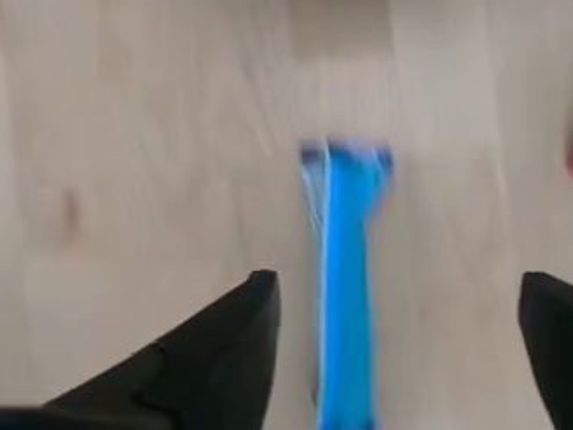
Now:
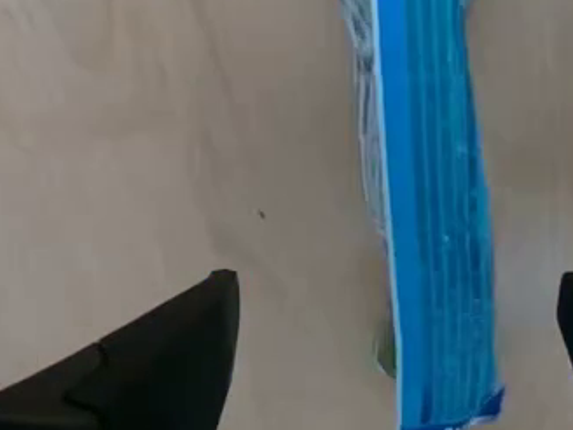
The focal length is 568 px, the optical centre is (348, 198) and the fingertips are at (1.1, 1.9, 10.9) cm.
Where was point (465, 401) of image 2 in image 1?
[356, 421]
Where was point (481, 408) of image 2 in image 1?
[364, 428]
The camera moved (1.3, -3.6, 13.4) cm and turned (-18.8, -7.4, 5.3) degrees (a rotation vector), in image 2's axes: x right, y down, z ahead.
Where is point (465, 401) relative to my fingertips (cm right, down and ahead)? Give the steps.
Same point in image 1: (356, 421)
Lens distortion: small
With the camera's turn undone = (356, 421) rotated by (18.8, 7.4, -5.3) degrees = (439, 221)
Shift in y = 221 - 401 = -180 px
Pixels from centre = 221 - 198 = 23 px
Depth = (focal length * move down - pixels from centre * move ahead) / shift = (568 * (-3.6) - 23 * 13.4) / (-180) = (-2044.8 - 308.2) / (-180) = -2353 / (-180) = 13.1 cm
Right of the camera = (x - centre x) * depth / focal length = (465 - 348) * 13.1 / 568 = 2.7 cm
Down from the camera = (y - centre y) * depth / focal length = (401 - 198) * 13.1 / 568 = 4.7 cm
Offset = (right, down, depth) - fingertips = (2.7, 4.7, 13.1) - (1.1, 1.9, 10.9) = (1.6, 2.8, 2.2) cm
Would the fingertips close on that exact spot? no
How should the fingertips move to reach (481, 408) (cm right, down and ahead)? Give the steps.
Same point in image 1: (364, 428)
Lens distortion: small
With the camera's turn undone = (364, 428) rotated by (18.8, 7.4, -5.3) degrees = (447, 226)
Shift in y = 226 - 408 = -182 px
Pixels from centre = 226 - 198 = 28 px
Depth = (focal length * move down - pixels from centre * move ahead) / shift = (568 * (-3.6) - 28 * 13.4) / (-182) = (-2044.8 - 375.2) / (-182) = -2420 / (-182) = 13.3 cm
Right of the camera = (x - centre x) * depth / focal length = (481 - 348) * 13.3 / 568 = 3.1 cm
Down from the camera = (y - centre y) * depth / focal length = (408 - 198) * 13.3 / 568 = 4.9 cm
Offset = (right, down, depth) - fingertips = (3.1, 4.9, 13.3) - (1.1, 1.9, 10.9) = (2.0, 3.0, 2.4) cm
Would the fingertips close on that exact spot? no
